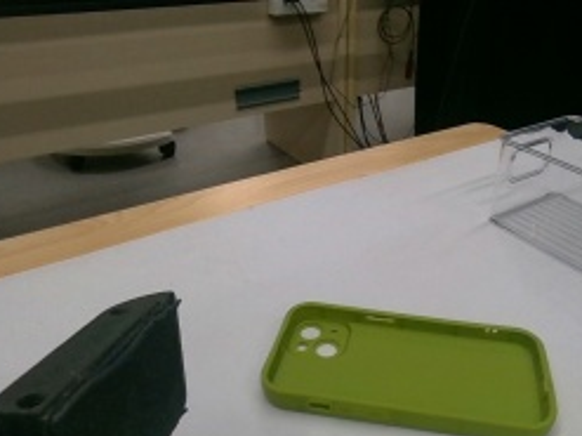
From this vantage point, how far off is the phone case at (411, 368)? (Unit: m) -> 0.289 m
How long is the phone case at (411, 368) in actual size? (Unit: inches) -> 6.0 in
